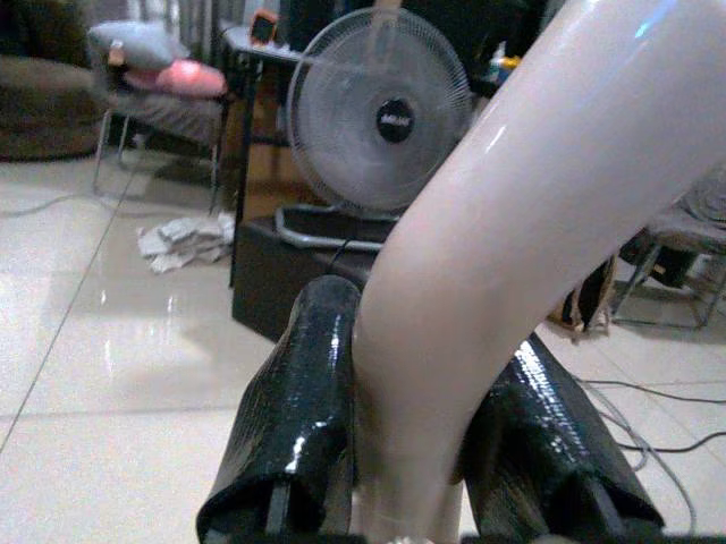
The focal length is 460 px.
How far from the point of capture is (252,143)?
3.643 feet

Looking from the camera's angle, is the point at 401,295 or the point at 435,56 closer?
the point at 401,295

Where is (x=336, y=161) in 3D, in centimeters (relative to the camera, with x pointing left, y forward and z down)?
(5.1, 93.2, -21.0)

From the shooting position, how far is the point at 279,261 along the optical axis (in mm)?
996

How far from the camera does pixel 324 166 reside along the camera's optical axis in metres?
0.93

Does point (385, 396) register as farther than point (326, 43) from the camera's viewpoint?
No

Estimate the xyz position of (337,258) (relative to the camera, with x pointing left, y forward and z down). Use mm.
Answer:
(50, 953, -13)

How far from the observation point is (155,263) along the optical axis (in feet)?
4.16

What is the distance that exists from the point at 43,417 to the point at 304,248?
0.57 metres

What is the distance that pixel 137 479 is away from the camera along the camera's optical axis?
766 mm

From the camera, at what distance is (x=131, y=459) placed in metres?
0.79

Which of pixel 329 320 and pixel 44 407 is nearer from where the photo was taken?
pixel 329 320

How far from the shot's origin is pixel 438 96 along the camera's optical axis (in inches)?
36.80

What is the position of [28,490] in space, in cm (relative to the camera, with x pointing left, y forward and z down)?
(52.1, 72.2, 35.3)

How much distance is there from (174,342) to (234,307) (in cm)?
15.8

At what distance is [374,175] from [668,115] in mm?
915

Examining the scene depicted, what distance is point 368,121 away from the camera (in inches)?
35.97

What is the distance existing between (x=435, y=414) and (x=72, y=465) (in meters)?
0.91

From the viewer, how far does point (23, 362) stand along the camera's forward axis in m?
0.91

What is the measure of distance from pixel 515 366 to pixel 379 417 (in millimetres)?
20

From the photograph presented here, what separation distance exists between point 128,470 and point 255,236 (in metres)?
0.50
